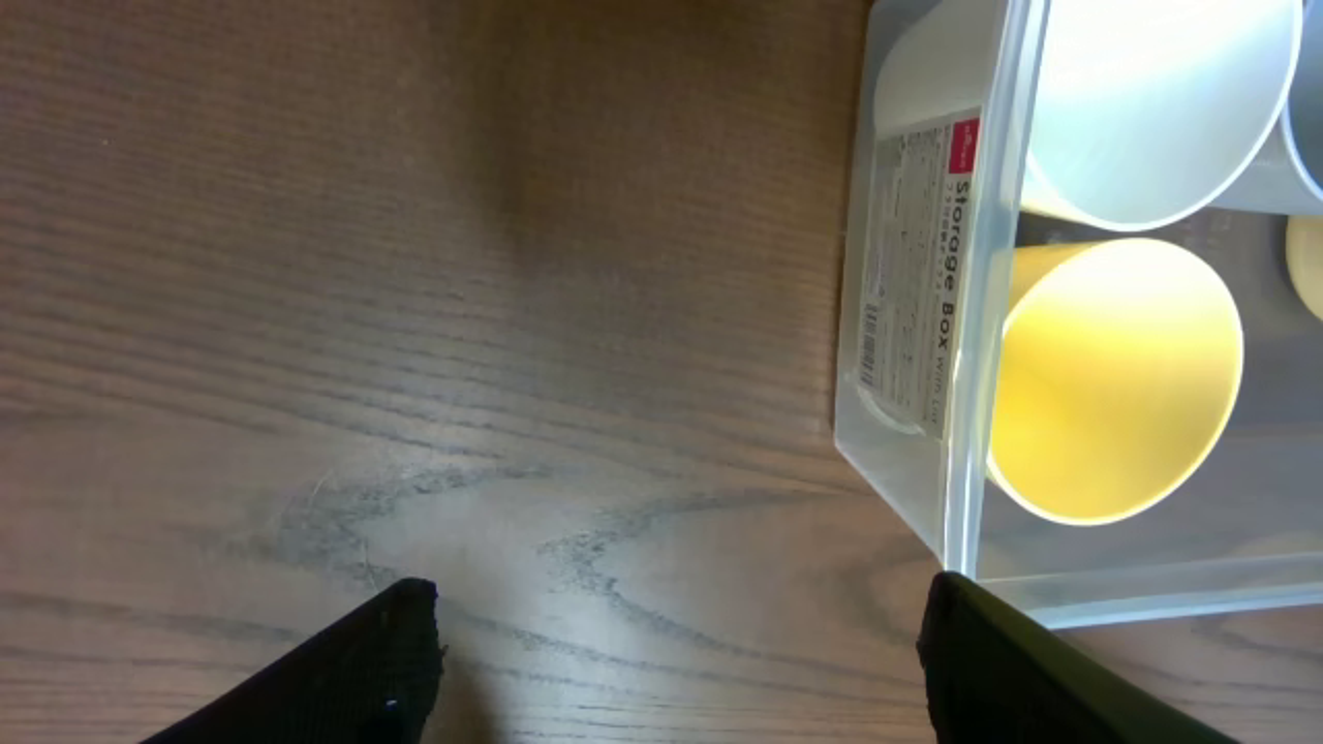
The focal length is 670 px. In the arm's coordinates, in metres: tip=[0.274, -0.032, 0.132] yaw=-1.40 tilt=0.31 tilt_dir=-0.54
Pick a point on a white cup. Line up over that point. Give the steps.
White cup: pixel (1160, 135)
Where the gripper would land: (577, 380)
Offset right in the image: about 0.136 m
Offset up in the image: about 0.076 m
Image right, in the arm's axes = (cos(yaw), sin(yaw)) = (cos(-1.40), sin(-1.40)) = (0.170, -0.985)
Image up, in the arm's axes = (-sin(yaw), cos(yaw)) = (0.985, 0.170)
Move = offset right * image right + offset up * image up = 0.136 * (0.170, -0.985) + 0.076 * (0.985, 0.170) = (0.098, -0.121) m
Goal = tip + move = (0.274, -0.032) + (0.098, -0.121) = (0.372, -0.153) m
Length of the move = sqrt(0.098^2 + (-0.121)^2) = 0.156 m
Already lined up (within 0.02 m)? 0.156 >= 0.02, so no
